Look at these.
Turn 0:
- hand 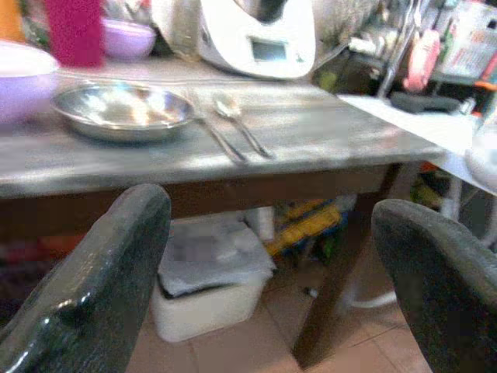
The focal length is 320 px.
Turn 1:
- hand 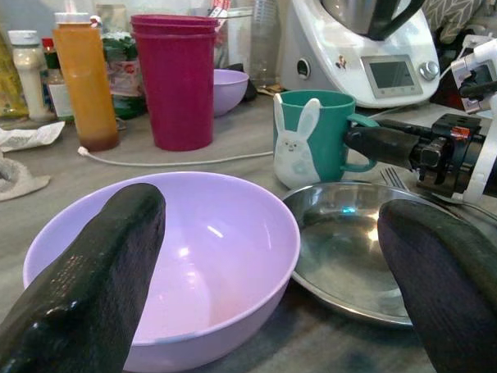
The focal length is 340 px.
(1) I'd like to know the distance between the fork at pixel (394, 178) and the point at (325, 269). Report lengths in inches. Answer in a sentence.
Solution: The actual distance between the fork at pixel (394, 178) and the point at (325, 269) is close to 7.4 in.
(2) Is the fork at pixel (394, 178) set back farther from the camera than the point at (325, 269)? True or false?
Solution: True.
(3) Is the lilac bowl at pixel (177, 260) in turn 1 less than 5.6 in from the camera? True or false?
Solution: False.
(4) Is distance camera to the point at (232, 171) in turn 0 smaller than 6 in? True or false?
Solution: False.
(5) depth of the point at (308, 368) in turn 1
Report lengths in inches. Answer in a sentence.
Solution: The point at (308, 368) in turn 1 appears at a camera distance of 7.3 in.
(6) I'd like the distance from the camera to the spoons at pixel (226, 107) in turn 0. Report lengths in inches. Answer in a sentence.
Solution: Measured from the camera, the spoons at pixel (226, 107) in turn 0 is 20.3 in away.
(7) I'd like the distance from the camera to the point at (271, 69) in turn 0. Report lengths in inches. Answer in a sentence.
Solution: Measured from the camera, the point at (271, 69) in turn 0 is 30.1 in away.
